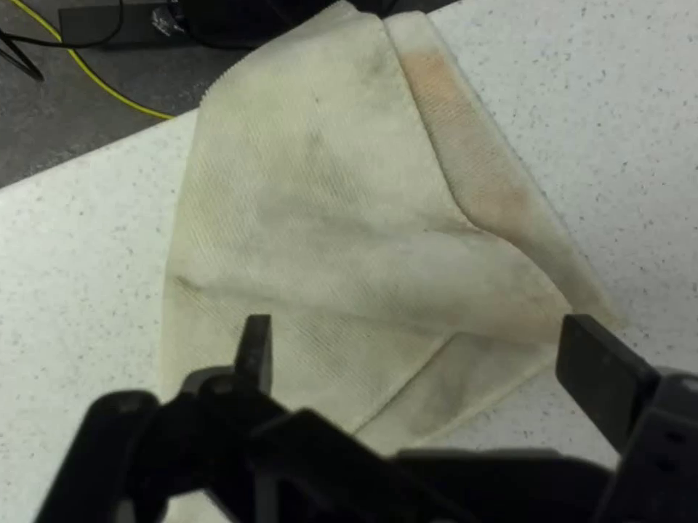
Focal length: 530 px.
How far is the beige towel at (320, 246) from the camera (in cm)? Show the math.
Physical span: about 19.9 cm
Edge pixels: (214, 84), (440, 430)
Span in the image = sqrt((440 - 214)^2 + (430 - 84)^2) = 413 px
Distance = focal length * physical span / span in the image = 530 * 19.9 / 413 = 25.5 cm
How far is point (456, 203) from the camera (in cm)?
25.7
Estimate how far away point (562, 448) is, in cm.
27.4
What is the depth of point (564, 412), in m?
0.271
